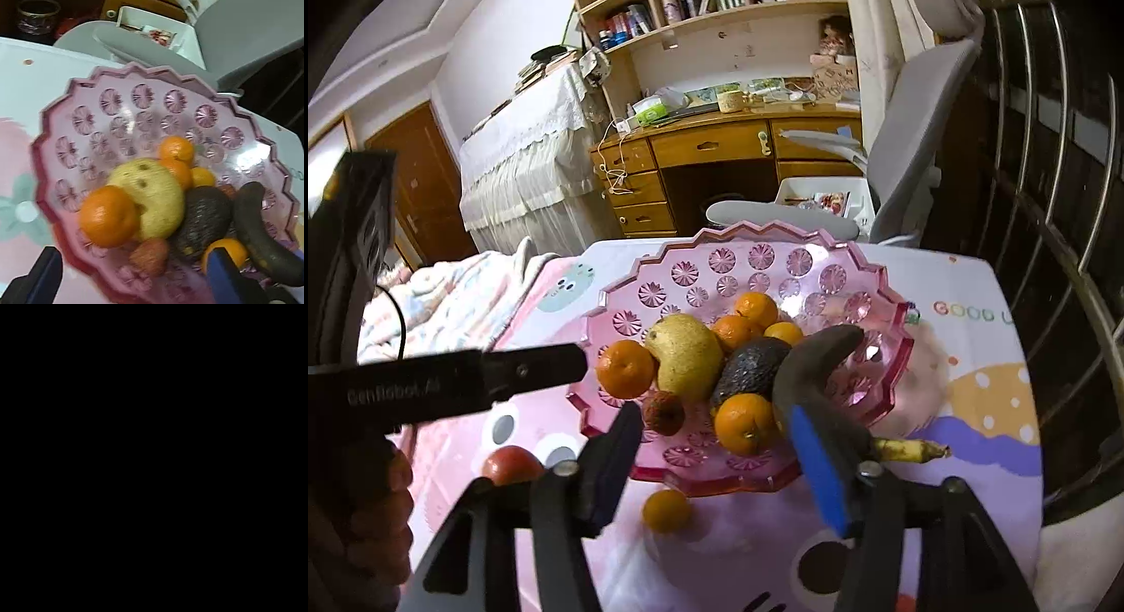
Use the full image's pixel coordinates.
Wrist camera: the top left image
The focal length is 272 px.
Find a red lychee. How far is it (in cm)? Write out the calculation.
Position in the image: (149, 257)
Endpoints: (138, 271), (167, 242)
Size in the image = sqrt((167 - 138)^2 + (271 - 242)^2) = 41 px
True size: about 3.1 cm
Depth = focal length * true size / size in the image = 272 * 3.1 / 41 = 20.6 cm
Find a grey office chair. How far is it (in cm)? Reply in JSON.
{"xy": [274, 8], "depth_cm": 45.9}
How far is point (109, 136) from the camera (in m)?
0.287
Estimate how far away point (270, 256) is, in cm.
20.0
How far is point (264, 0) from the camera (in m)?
0.500
